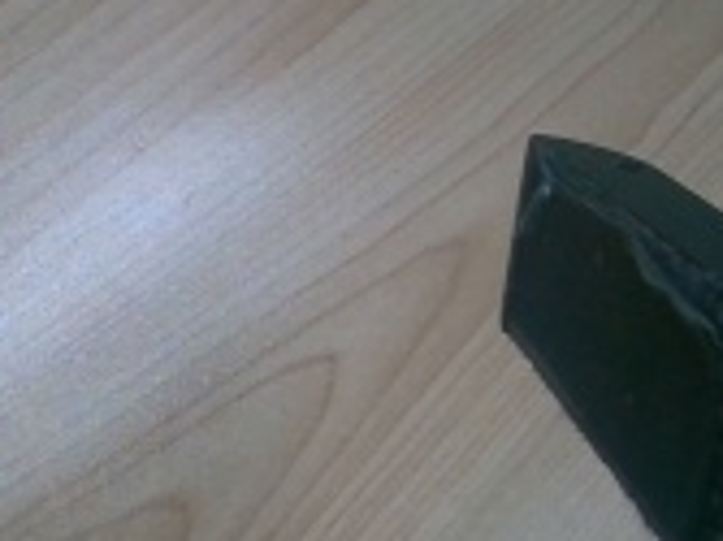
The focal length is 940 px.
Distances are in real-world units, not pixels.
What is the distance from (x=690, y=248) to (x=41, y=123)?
132 millimetres

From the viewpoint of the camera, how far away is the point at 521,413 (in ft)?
0.620

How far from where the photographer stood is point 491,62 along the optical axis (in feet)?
0.739

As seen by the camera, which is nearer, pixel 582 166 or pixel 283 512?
pixel 582 166

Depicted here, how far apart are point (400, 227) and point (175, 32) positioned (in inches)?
2.54

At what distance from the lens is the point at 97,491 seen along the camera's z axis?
155mm

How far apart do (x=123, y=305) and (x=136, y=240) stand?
0.045 feet

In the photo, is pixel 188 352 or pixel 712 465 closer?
pixel 712 465

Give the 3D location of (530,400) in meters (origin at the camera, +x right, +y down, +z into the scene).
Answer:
(0.031, 0.024, 0.191)

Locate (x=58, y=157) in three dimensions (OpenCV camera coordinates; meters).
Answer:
(-0.060, -0.022, 0.178)

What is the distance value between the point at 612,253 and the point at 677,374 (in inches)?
0.53

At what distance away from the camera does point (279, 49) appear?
207 millimetres

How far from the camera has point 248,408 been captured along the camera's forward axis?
17.0 cm

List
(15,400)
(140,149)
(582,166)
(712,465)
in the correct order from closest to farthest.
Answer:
(712,465)
(582,166)
(15,400)
(140,149)

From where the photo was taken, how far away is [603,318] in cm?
9.9

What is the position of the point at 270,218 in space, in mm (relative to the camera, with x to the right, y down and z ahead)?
(-19, -10, 189)

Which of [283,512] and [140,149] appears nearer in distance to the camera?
[283,512]

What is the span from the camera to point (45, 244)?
0.170 m

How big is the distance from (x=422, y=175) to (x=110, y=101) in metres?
0.068

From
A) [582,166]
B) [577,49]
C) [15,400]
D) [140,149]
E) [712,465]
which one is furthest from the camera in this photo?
[577,49]

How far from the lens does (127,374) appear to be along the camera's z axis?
16.5 centimetres

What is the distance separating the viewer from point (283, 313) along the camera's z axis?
181 millimetres

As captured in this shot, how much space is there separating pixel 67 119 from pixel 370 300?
71mm
